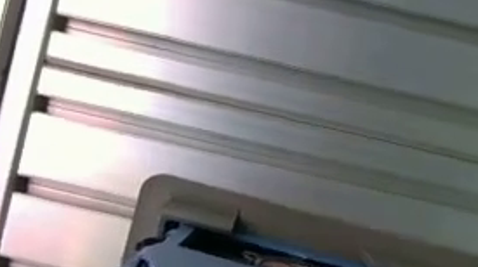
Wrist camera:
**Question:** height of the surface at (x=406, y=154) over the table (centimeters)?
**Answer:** It's 0.0 centimetres up.

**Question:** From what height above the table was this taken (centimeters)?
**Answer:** The camera is at 33.2 centimetres.

